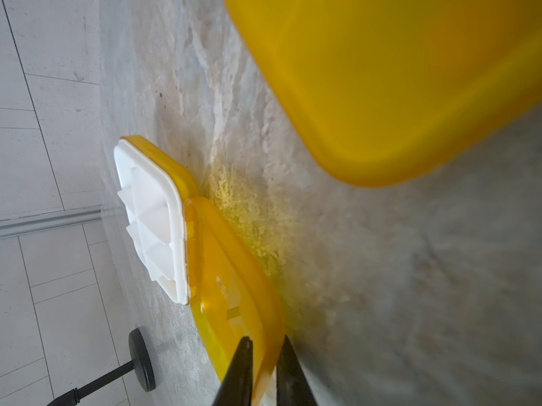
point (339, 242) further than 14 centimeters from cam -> No
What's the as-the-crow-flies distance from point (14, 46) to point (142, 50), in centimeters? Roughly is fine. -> I get 17 centimeters.
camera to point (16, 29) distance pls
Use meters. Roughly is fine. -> Roughly 0.21 meters.
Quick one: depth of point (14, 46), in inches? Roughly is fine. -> Somewhere near 9 inches.
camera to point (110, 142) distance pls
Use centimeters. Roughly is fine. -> About 33 centimeters.
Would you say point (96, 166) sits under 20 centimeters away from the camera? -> No
